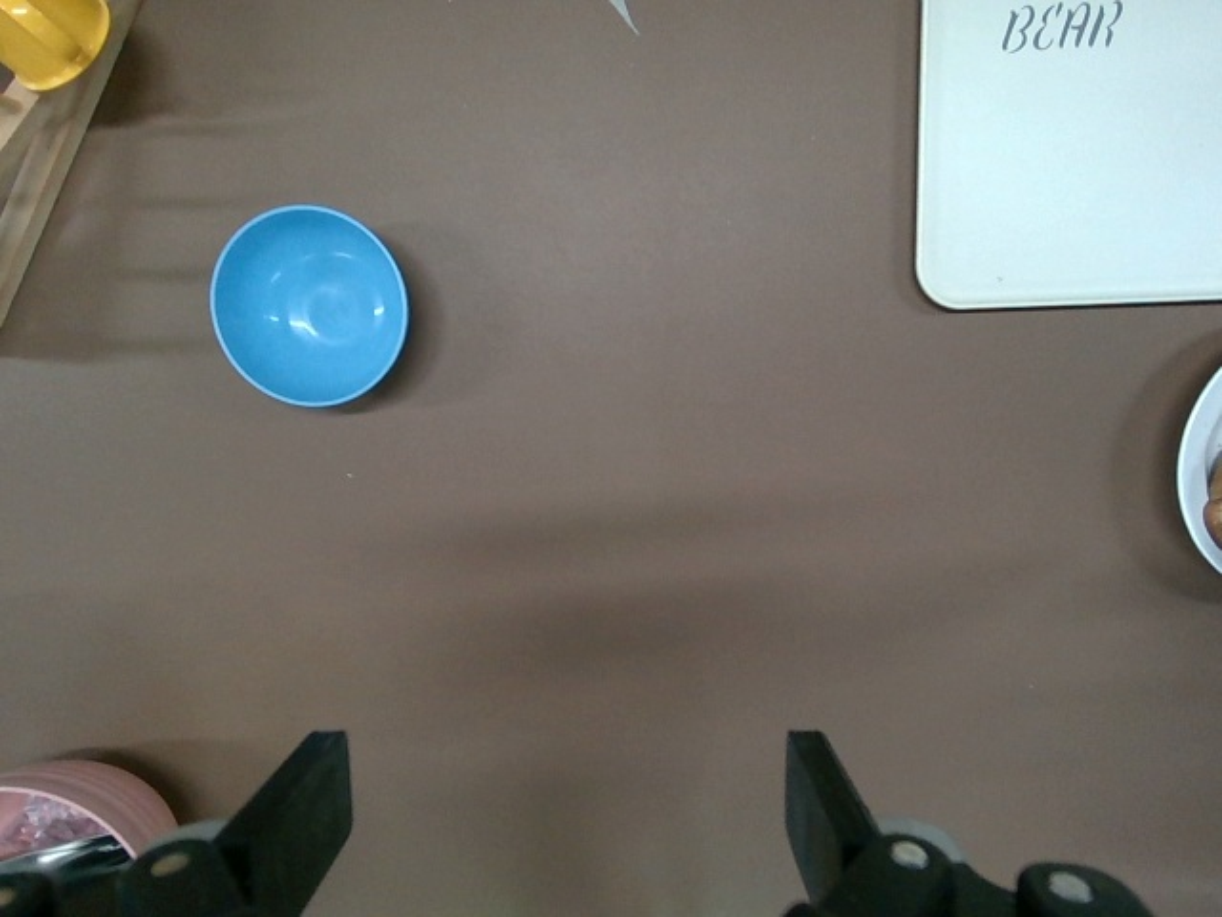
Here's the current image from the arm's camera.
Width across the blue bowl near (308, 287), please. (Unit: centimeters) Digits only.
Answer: 13.4
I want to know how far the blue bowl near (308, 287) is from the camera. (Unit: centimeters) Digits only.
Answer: 53.7
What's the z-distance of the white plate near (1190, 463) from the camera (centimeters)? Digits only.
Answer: 53.7
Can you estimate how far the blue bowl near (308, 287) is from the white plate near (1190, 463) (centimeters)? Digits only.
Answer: 65.8
